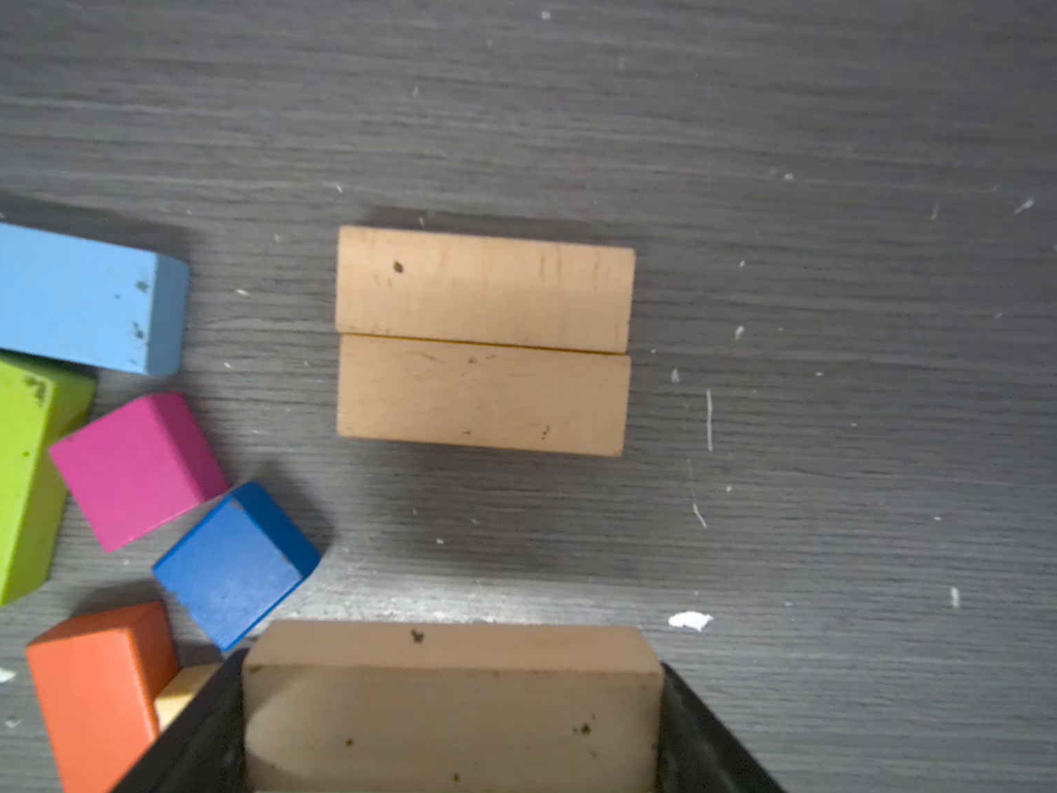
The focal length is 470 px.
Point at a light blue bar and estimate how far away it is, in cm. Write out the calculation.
Pixel: (39, 288)
Opposite edges: (32, 353), (54, 233)
Size in the image = √((54 − 32)² + (353 − 233)²) = 122 px
Physical size ≈ 2.9 cm
Distance from the camera = focal length × physical size ÷ size in the image = 470 × 2.9 ÷ 122 = 11.2 cm
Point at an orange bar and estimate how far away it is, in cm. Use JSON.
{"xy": [99, 696], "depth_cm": 12.7}
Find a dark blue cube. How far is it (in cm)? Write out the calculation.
Pixel: (233, 563)
Opposite edges: (198, 523), (276, 606)
Size in the image = √((276 − 198)² + (606 − 523)²) = 114 px
Physical size ≈ 2.9 cm
Distance from the camera = focal length × physical size ÷ size in the image = 470 × 2.9 ÷ 114 = 12.0 cm
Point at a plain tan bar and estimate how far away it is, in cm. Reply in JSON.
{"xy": [453, 710], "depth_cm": 8.1}
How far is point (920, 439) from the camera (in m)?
0.13
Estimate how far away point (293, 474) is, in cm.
13.6
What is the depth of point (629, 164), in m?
0.13
